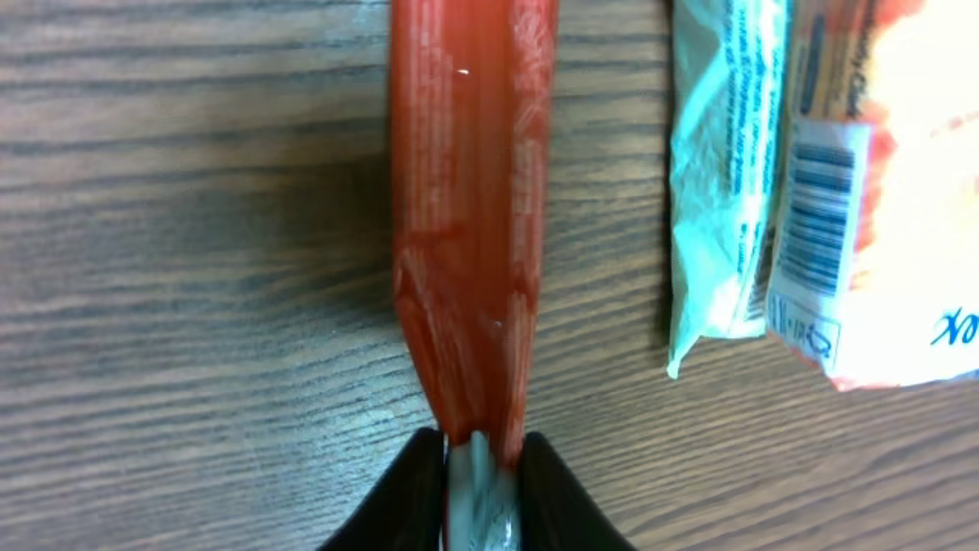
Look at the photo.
1. how much up/down does the arm need to go, in the tool frame, to face the slim red plastic packet located at (x=470, y=46) straight on
Use centimeters.
7.1 centimetres up
2. What's the remaining forward stroke to the slim red plastic packet located at (x=470, y=46) in centimeters?
3.2 centimetres
3. Give me the side offset to the slim red plastic packet located at (x=470, y=46), measured from the fingertips. Use centimeters.
0.3 centimetres left
